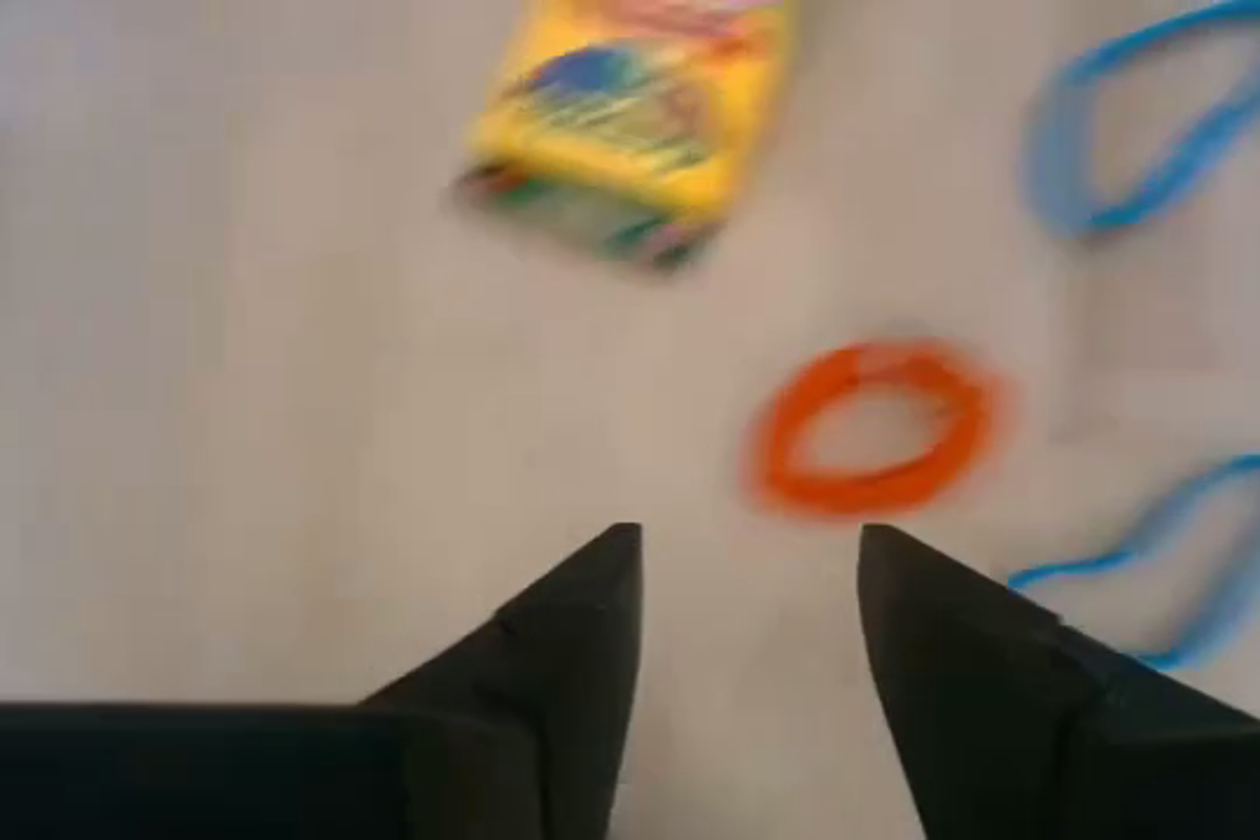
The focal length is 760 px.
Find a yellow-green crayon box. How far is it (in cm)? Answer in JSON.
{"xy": [628, 115], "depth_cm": 20.0}
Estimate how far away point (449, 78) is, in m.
0.22
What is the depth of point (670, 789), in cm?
18.3
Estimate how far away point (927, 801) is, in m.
0.08
